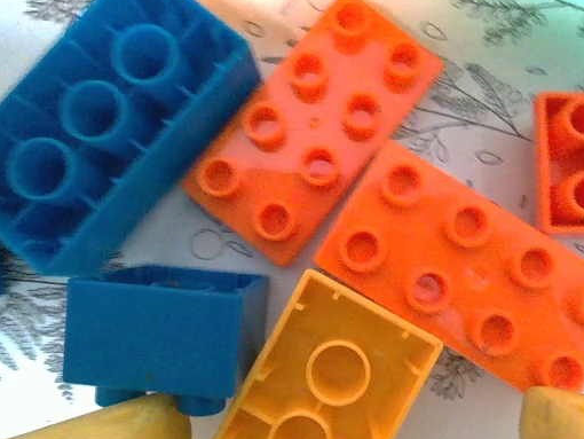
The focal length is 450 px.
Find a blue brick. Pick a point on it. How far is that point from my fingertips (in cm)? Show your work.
Where the fingertips would meet: pixel (356, 410), depth: about 9.3 cm
Blue brick: pixel (119, 109), depth: about 9.7 cm
Forward = object depth - fingertip depth = 9.7 - 9.3 = 0.4 cm
Right of the fingertips: about -5.2 cm
Down from the fingertips: about -6.4 cm
Distance = sqrt(forward^2 + right^2 + down^2) = sqrt(0.4^2 + (-5.2)^2 + (-6.4)^2) = 8.3 cm
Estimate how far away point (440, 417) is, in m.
0.11
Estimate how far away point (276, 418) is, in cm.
8.8
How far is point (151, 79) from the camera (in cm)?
9.2
